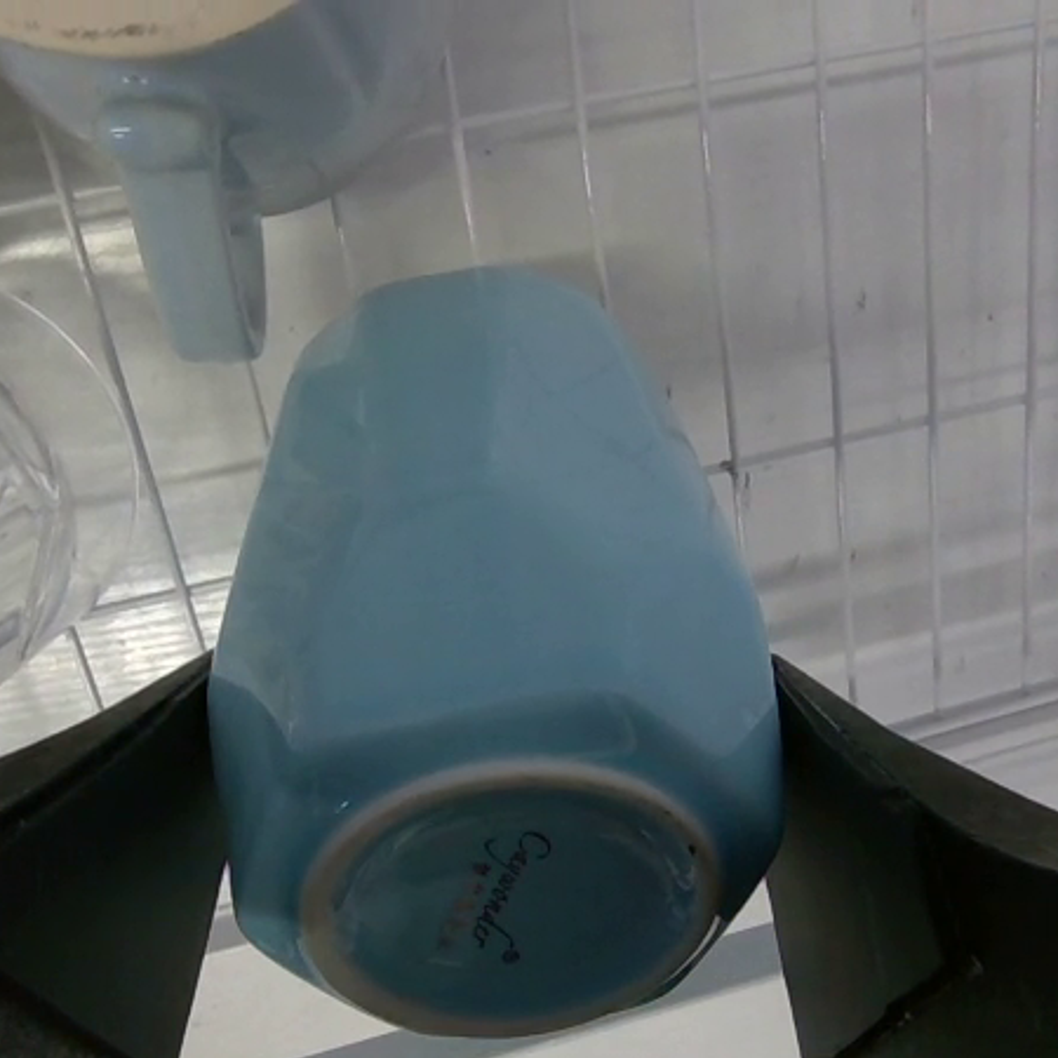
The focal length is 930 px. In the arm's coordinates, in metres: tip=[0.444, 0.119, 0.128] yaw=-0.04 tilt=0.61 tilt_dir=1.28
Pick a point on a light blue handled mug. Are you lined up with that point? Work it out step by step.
Light blue handled mug: at (497, 746)
Spot straight below the gripper: (496, 674)
Error right in the image ≈ -0.006 m
Error up in the image ≈ 0.013 m (measured in the arm's xy plane; from this camera angle, the point appears below the landing spot)
Image right, in the arm's axes = (cos(yaw), sin(yaw)) = (cos(-0.04), sin(-0.04)) = (0.999, -0.040)
Image up, in the arm's axes = (-sin(yaw), cos(yaw)) = (0.040, 0.999)
Move = error right × image right + error up × image up = -0.006 × (0.999, -0.040) + 0.013 × (0.040, 0.999) = (-0.005, 0.013) m
Goal = tip + move = (0.444, 0.119) + (-0.005, 0.013) = (0.439, 0.132) m
Distance to move = √((-0.005)² + 0.013²) = 0.014 m
Lined up (within 0.02 m)? 0.014 < 0.02, so yes
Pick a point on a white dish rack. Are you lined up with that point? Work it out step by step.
White dish rack: at (925, 252)
Spot straight below the gripper: (496, 674)
Error right in the image ≈ 0.134 m
Error up in the image ≈ 0.068 m
Image right, in the arm's axes = (cos(yaw), sin(yaw)) = (cos(-0.04), sin(-0.04)) = (0.999, -0.040)
Image up, in the arm's axes = (-sin(yaw), cos(yaw)) = (0.040, 0.999)
Move = error right × image right + error up × image up = 0.134 × (0.999, -0.040) + 0.068 × (0.040, 0.999) = (0.137, 0.063) m
Goal = tip + move = (0.444, 0.119) + (0.137, 0.063) = (0.581, 0.182) m
Distance to move = √(0.137² + 0.063²) = 0.151 m
Lined up (within 0.02 m)? 0.151 ≥ 0.02, so no
